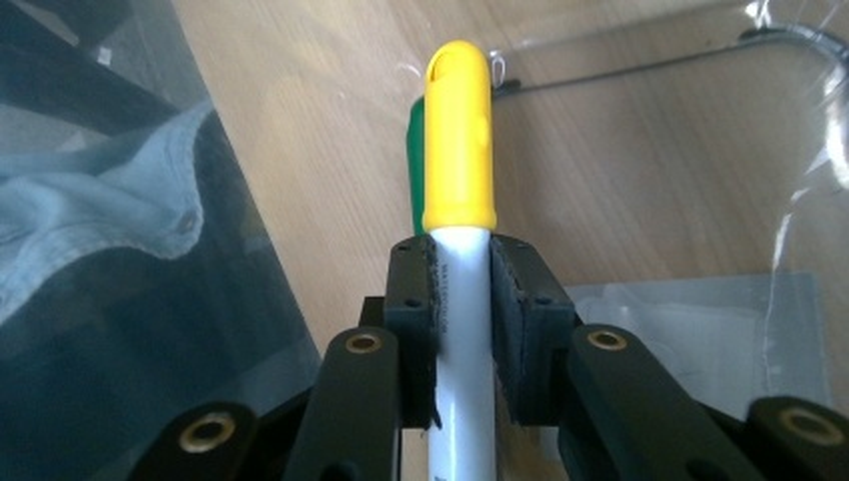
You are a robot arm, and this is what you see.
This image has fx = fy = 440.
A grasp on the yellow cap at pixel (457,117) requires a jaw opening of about 1.5 cm.
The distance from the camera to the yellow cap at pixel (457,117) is 9.9 cm.
